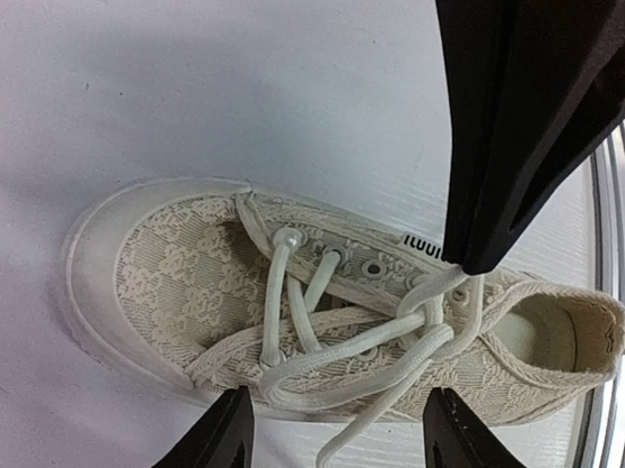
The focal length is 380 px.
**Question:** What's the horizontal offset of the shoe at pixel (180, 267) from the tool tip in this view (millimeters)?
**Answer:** 61mm left

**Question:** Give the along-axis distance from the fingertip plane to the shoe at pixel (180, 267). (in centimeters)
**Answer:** 4.6cm

